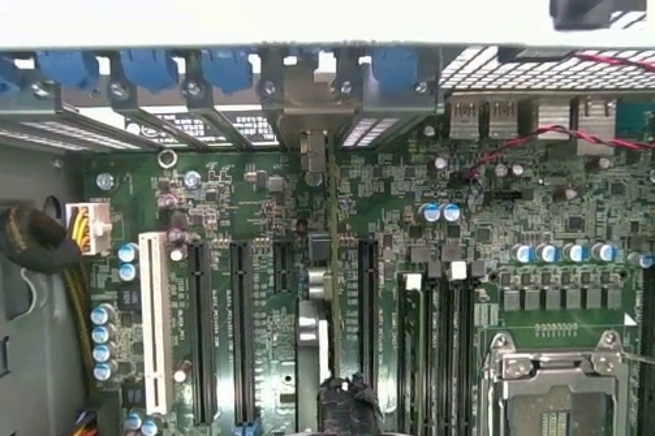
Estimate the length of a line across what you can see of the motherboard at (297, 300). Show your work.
Physical size ≈ 27.3 cm
Edge pixels: (93, 303), (642, 297)
Apparent size = sqrt((642 - 93)^2 + (303 - 297)^2) = 549 px
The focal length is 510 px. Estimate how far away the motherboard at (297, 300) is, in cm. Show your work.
Depth = focal length * physical size / apparent size = 510 * 27.3 / 549 = 25.4 cm
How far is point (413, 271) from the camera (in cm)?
25.2
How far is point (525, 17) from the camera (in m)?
0.098
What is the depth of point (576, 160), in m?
0.250
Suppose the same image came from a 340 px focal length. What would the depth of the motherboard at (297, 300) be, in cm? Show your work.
Depth = focal length * physical size / apparent size = 340 * 27.3 / 549 = 16.9 cm
